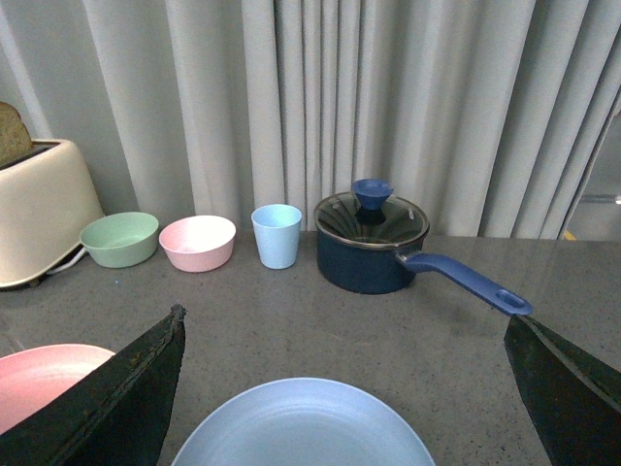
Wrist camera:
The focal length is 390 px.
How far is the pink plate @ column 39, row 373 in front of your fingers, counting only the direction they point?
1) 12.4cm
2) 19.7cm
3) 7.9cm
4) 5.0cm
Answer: 2
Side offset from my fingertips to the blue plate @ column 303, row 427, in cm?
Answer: Left 1.6cm.
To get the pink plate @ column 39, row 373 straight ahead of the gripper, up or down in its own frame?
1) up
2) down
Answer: 2
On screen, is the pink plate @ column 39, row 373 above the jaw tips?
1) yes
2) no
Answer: 2
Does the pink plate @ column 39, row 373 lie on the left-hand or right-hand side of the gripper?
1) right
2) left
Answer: 2
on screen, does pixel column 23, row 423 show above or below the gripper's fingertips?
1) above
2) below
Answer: 2
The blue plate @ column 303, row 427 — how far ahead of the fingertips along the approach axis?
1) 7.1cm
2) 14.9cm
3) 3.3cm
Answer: 2
